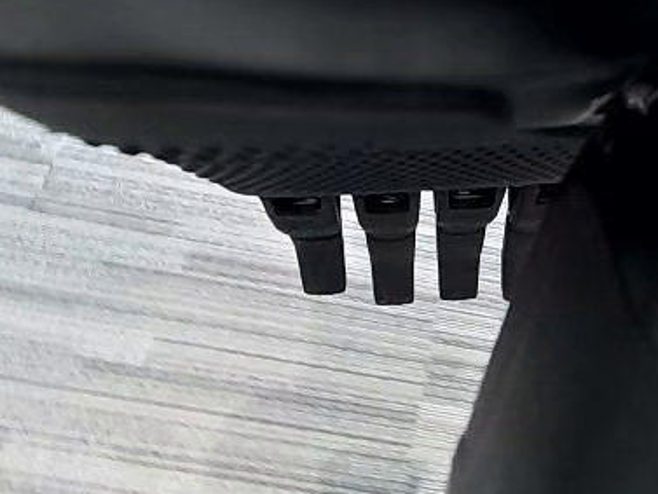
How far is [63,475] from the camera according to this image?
613 millimetres

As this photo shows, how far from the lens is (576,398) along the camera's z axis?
5.9cm

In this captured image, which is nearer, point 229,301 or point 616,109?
point 616,109

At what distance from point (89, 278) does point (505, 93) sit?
694 mm

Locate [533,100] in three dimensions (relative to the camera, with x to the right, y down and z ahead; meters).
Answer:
(0.025, -0.018, 0.061)

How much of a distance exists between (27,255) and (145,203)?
0.478 feet

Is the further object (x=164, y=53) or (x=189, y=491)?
(x=189, y=491)

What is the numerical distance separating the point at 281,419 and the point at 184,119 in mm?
586

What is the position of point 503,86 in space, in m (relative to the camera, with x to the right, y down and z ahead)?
(0.020, -0.019, 0.059)

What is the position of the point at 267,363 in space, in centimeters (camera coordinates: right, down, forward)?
(-6.9, 13.6, 64.0)

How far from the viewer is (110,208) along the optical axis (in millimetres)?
701

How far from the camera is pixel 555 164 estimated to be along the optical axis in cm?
8.2

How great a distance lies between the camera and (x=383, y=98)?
64 millimetres

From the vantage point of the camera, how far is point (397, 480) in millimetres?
595

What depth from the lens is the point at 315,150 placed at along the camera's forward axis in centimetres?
8.1

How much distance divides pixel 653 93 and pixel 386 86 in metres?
0.031

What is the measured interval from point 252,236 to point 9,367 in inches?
11.49

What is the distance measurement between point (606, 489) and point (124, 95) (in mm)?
73

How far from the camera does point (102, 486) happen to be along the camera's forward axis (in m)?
0.607

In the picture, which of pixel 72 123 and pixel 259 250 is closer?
pixel 72 123

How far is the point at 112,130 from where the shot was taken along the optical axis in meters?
0.073
